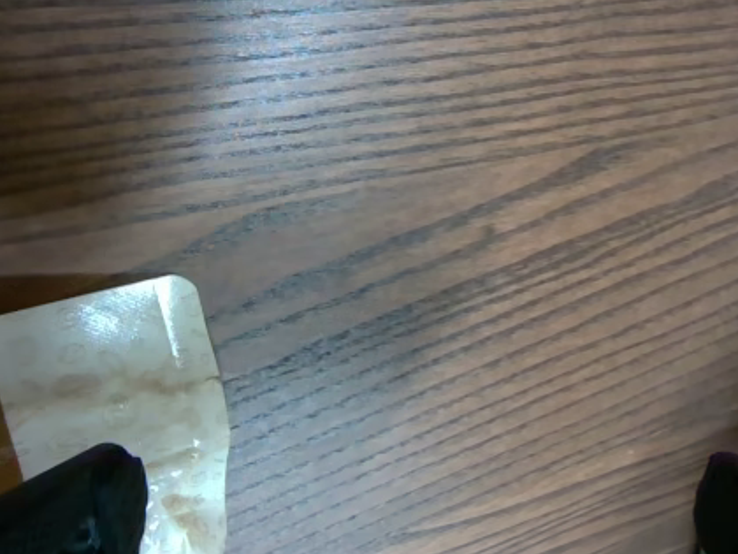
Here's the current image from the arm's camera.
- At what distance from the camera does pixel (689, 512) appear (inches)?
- 10in.
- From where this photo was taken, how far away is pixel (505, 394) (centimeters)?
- 19cm.
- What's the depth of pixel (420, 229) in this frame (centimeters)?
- 16cm.
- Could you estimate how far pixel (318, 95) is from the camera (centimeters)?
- 14cm.
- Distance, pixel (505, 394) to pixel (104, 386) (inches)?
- 5in.
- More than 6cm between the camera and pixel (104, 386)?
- Yes.
